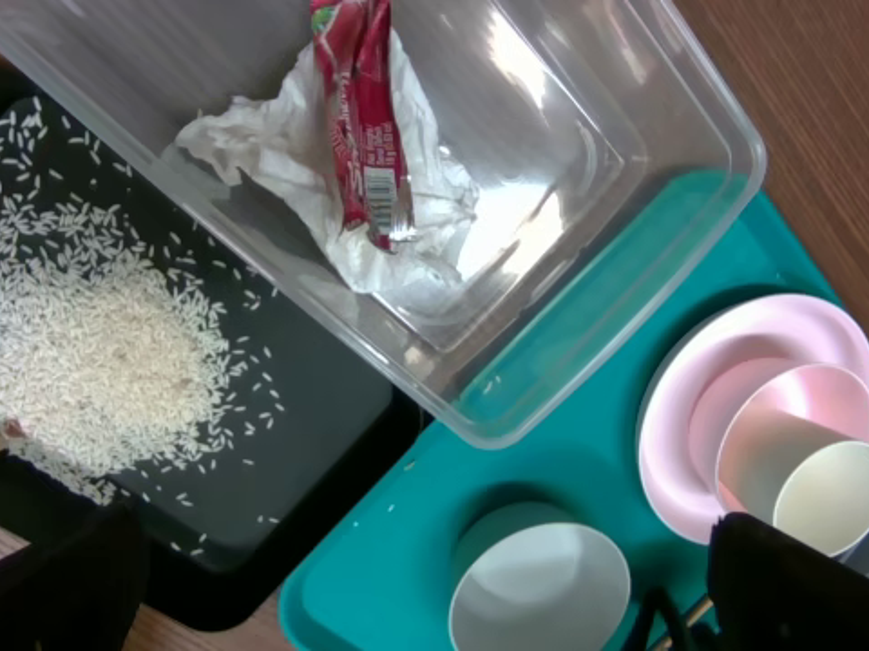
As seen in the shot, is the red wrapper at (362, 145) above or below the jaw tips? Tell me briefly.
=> In the shot, the red wrapper at (362, 145) is above the jaw tips.
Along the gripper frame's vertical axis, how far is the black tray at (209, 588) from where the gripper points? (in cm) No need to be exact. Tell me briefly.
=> About 23 centimetres down.
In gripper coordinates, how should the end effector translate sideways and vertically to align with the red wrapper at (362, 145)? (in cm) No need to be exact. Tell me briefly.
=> It's 3 centimetres left and 3 centimetres up.
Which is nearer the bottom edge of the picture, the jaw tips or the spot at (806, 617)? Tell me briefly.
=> The spot at (806, 617) is closer to the bottom edge than the jaw tips.
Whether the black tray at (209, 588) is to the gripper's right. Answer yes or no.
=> No.
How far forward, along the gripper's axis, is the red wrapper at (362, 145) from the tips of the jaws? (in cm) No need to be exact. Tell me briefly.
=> Around 21 centimetres forward.
